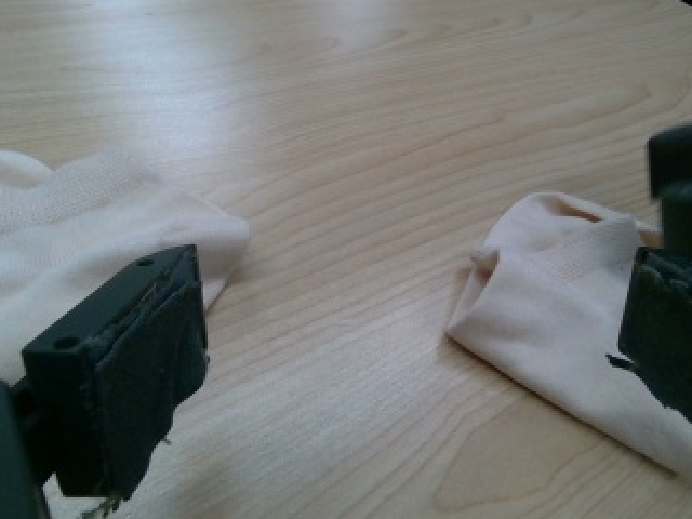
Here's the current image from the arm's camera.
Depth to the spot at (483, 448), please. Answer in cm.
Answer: Approximately 12.9 centimeters.
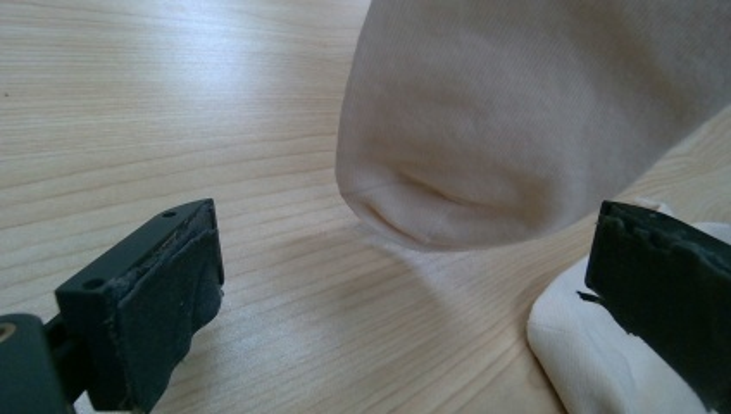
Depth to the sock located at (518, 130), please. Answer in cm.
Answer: Approximately 8.8 centimeters.
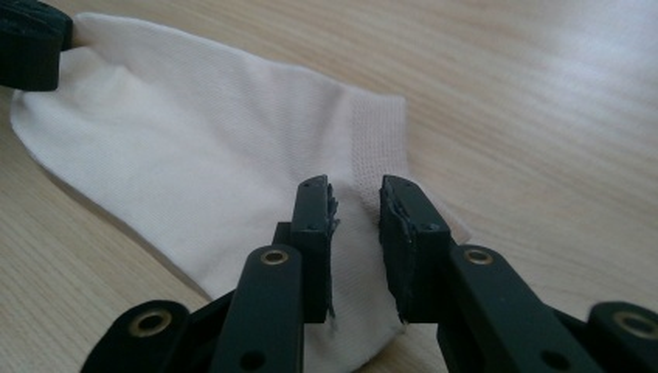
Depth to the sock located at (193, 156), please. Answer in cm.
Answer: Approximately 12.0 centimeters.
